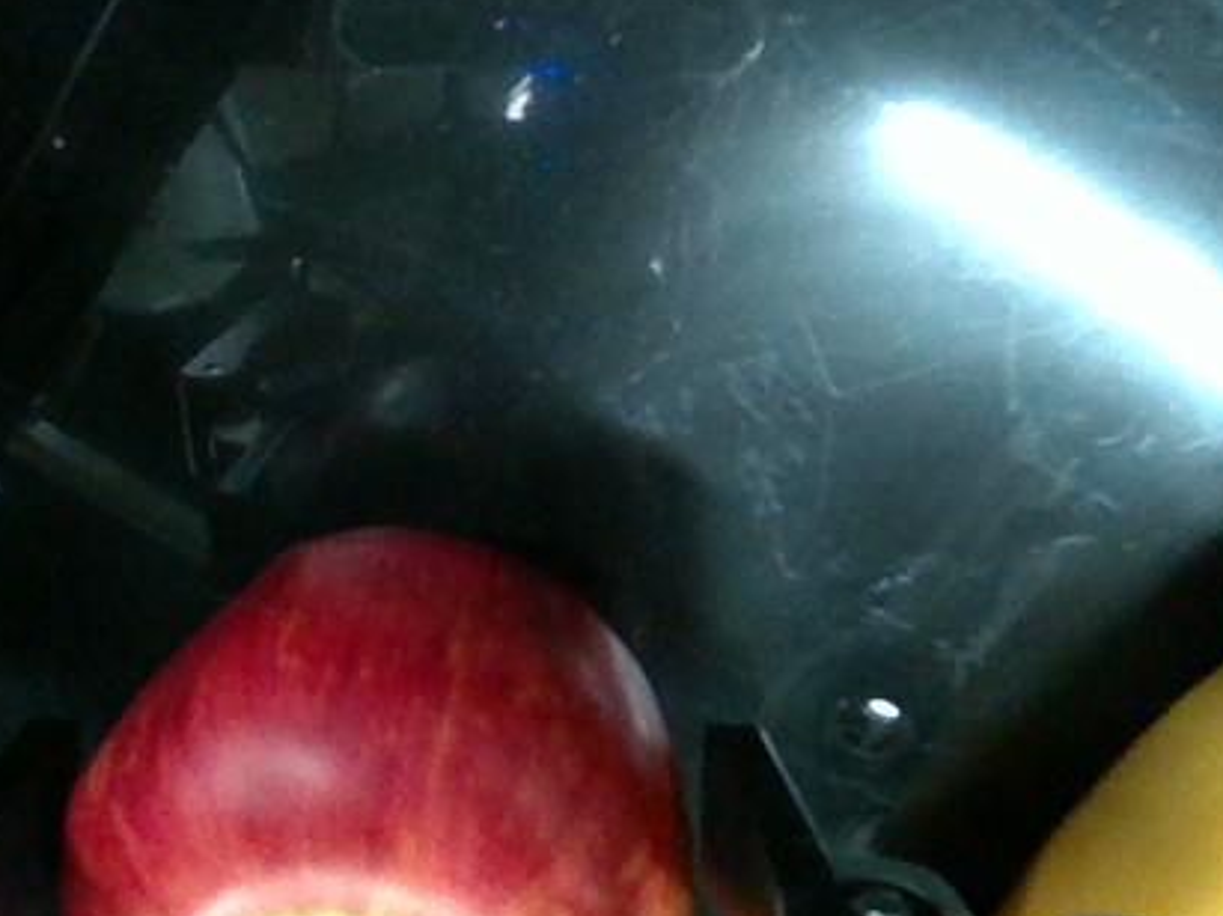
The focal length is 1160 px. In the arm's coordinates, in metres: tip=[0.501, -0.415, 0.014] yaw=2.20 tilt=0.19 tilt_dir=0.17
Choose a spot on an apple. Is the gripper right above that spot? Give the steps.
Apple: pixel (382, 795)
Spot straight below the gripper: (409, 739)
Offset right in the image ≈ 0.006 m (measured in the arm's xy plane; from this camera angle, the point appears left of the landing spot)
Offset up in the image ≈ 0.032 m (measured in the arm's xy plane; from this camera angle, the point appears below the landing spot)
Image right, in the arm's axes = (cos(yaw), sin(yaw)) = (cos(2.20), sin(2.20)) = (-0.589, 0.808)
Image up, in the arm's axes = (-sin(yaw), cos(yaw)) = (-0.808, -0.589)
Move = offset right × image right + offset up × image up = 0.006 × (-0.589, 0.808) + 0.032 × (-0.808, -0.589) = (-0.029, -0.014) m
Target = tip + move = (0.501, -0.415) + (-0.029, -0.014) = (0.472, -0.429) m
Length of the move = √((-0.029)² + (-0.014)²) = 0.032 m
Lined up (within 0.02 m)? 0.032 ≥ 0.02, so no
